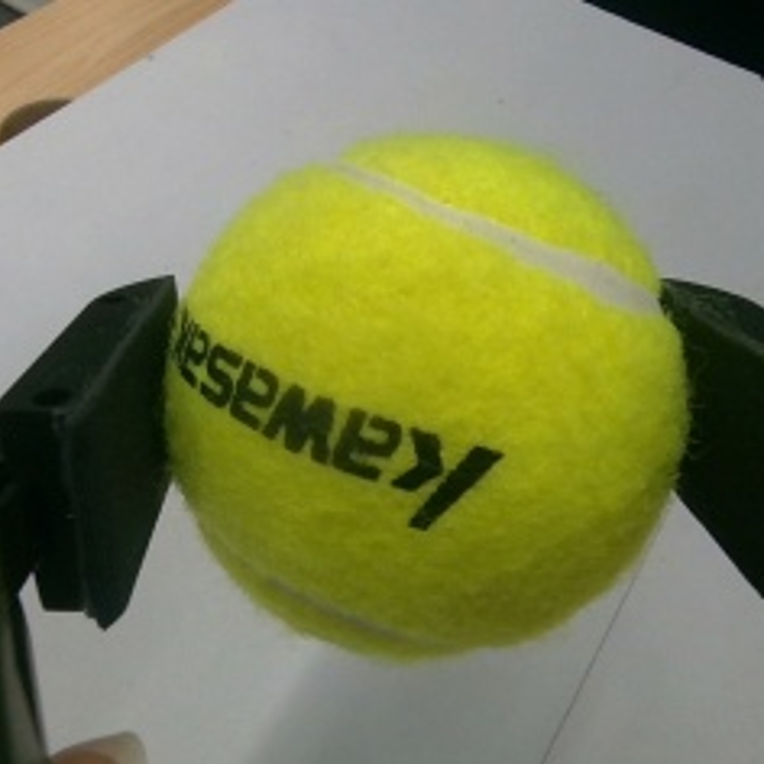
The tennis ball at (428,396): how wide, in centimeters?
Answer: 6.7 cm
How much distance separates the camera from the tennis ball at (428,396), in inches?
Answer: 3.1 in
